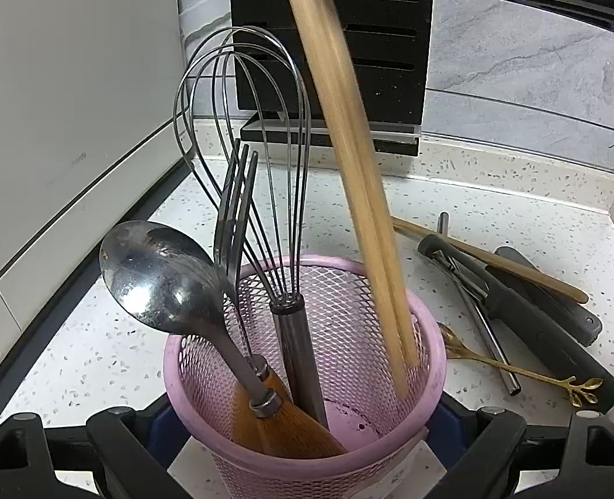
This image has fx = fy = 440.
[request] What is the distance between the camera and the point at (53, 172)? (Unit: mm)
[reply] ~248 millimeters
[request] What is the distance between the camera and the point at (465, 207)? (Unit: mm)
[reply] ~374 millimeters
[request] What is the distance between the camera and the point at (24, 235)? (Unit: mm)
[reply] ~231 millimeters
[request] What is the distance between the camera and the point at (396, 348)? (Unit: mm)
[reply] ~137 millimeters
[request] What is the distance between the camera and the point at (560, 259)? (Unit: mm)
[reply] ~315 millimeters
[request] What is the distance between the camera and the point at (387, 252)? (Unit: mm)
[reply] ~130 millimeters
